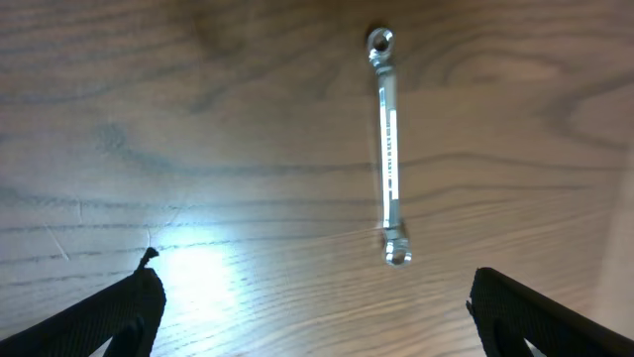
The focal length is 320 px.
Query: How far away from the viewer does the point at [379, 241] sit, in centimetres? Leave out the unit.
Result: 24.5
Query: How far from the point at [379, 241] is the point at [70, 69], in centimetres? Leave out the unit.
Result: 22.2
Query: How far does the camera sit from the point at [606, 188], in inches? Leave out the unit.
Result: 11.1
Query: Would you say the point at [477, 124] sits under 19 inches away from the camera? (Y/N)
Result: Y.
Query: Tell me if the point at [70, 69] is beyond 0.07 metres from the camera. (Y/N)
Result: Y.
